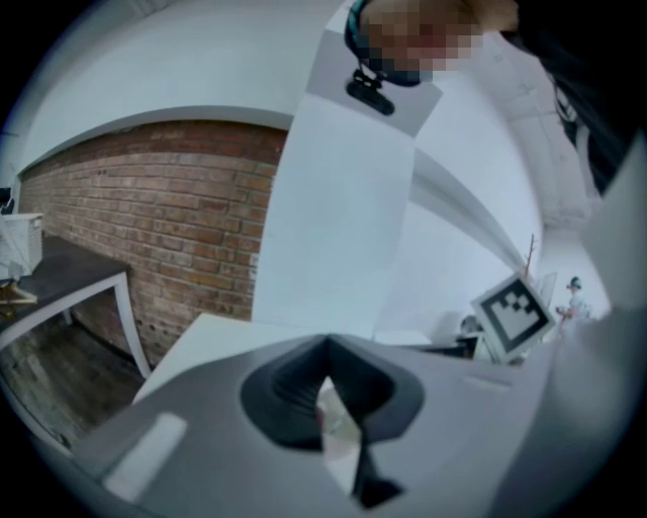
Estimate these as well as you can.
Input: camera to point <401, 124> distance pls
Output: approx. 0.387 meters
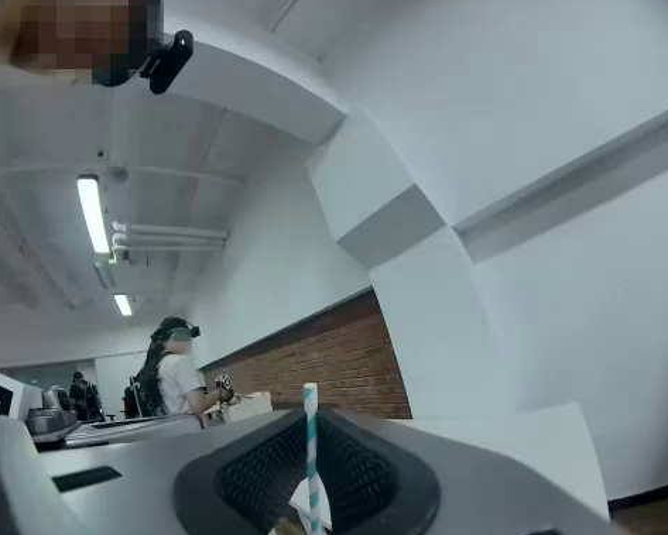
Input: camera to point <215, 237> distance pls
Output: approx. 2.368 meters
